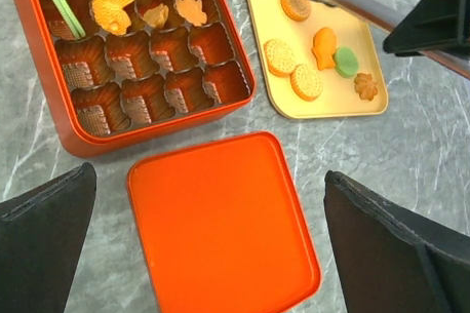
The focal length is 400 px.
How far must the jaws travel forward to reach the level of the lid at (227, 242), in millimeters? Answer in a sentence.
The fingertips would draw level with the lid at (227, 242) after a forward move of 88 millimeters.

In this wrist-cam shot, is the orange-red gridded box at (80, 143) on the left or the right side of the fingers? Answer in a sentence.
The lateral correction needed for the orange-red gridded box at (80, 143) is to the left.

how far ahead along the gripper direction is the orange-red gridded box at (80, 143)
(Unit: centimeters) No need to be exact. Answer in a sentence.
The orange-red gridded box at (80, 143) lies ahead of the gripper tips, along the gripper axis, by 11 centimeters.

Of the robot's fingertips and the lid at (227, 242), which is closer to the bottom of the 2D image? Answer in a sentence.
The lid at (227, 242) is closer to the bottom edge than the robot's fingertips.

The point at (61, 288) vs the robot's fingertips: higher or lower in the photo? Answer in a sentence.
The point at (61, 288) is lower in the photo.

